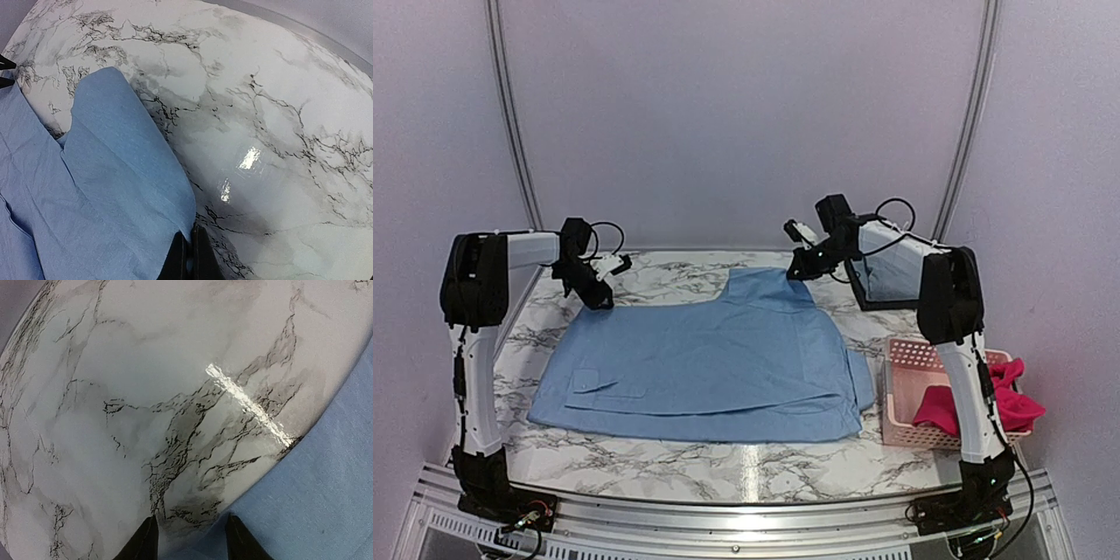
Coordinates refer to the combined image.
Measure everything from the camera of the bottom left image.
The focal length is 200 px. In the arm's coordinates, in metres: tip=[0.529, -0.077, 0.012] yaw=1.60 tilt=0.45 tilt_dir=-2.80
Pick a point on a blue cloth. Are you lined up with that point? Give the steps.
Blue cloth: at (326, 490)
Where the gripper would land: (193, 521)
Offset right in the picture ~ 0.074 m
Offset up in the picture ~ 0.015 m
Picture right, in the arm's axes = (cos(yaw), sin(yaw)) = (cos(1.60), sin(1.60)) = (-0.029, 1.000)
Picture up, in the arm's axes = (-sin(yaw), cos(yaw)) = (-1.000, -0.029)
Move = offset right * picture right + offset up * picture up = 0.074 * (-0.029, 1.000) + 0.015 * (-1.000, -0.029) = (-0.017, 0.074) m
Goal = tip + move = (0.529, -0.077) + (-0.017, 0.074) = (0.512, -0.003) m
Distance to move = sqrt((-0.017)**2 + 0.074**2) = 0.076 m
Lined up (within 0.02 m)? 0.076 >= 0.02, so no
